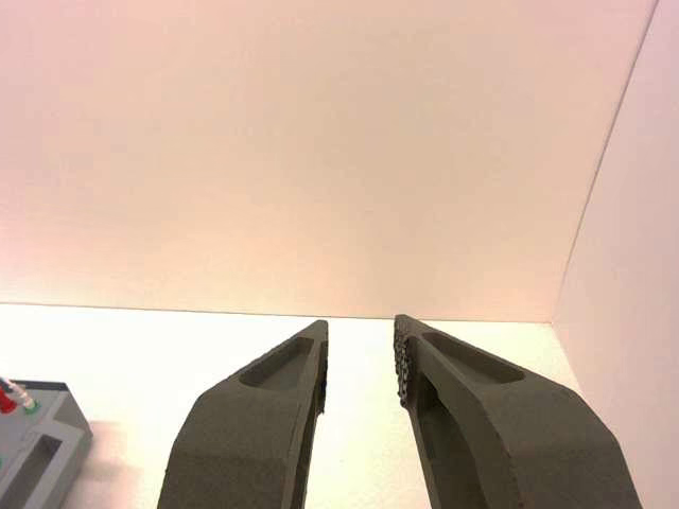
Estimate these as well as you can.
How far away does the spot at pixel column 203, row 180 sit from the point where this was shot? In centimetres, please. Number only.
54.4
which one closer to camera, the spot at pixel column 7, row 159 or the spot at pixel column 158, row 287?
spot at pixel column 7, row 159
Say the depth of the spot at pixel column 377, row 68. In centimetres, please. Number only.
46.7
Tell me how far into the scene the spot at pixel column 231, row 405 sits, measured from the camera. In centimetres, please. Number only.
8.0
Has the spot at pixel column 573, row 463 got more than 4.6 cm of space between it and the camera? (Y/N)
Y
